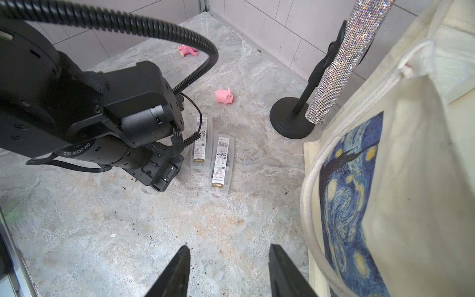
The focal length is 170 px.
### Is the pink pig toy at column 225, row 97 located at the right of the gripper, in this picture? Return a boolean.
False

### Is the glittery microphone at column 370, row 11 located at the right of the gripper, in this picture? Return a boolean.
True

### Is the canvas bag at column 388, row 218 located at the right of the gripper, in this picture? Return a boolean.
True

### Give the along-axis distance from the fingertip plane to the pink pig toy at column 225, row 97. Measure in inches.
The approach-axis offset between the TCP and the pink pig toy at column 225, row 97 is 15.4 inches.

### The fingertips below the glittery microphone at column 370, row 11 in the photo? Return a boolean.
True.

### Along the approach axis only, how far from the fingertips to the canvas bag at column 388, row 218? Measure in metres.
Moving straight along its axis, the tool tip reaches the level of the canvas bag at column 388, row 218 after 0.039 metres.

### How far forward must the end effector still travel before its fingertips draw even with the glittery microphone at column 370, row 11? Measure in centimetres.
Depth-wise, along the approach, the glittery microphone at column 370, row 11 lies in front of the fingers by 18.4 centimetres.

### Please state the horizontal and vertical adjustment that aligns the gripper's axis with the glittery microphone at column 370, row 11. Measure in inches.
The sideways and vertical offset from the gripper's axis to the glittery microphone at column 370, row 11 is 6.4 inches to the right and 5.6 inches up.

